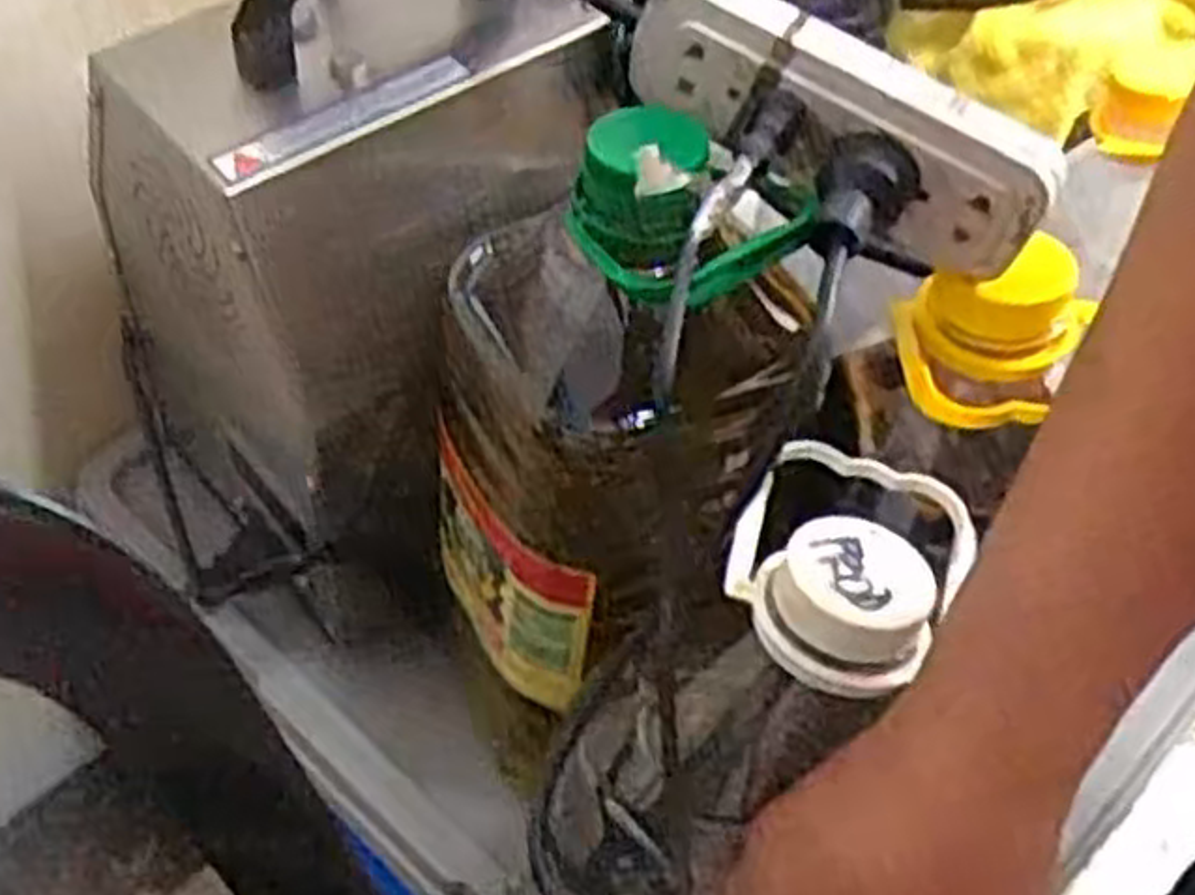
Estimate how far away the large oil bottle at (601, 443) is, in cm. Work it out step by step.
Endpoints: (814, 195), (479, 647)
True size: about 23.3 cm
Apparent size = sqrt((814 - 479)^2 + (647 - 195)^2) = 563 px
Focal length: about 1310 px
Distance from the camera = focal length * true size / apparent size = 1310 * 23.3 / 563 = 54.2 cm
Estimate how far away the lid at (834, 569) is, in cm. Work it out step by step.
Endpoints: (920, 473), (810, 688)
True size: about 8.4 cm
Apparent size = sqrt((920 - 810)^2 + (688 - 473)^2) = 242 px
Distance from the camera = focal length * true size / apparent size = 1310 * 8.4 / 242 = 45.5 cm
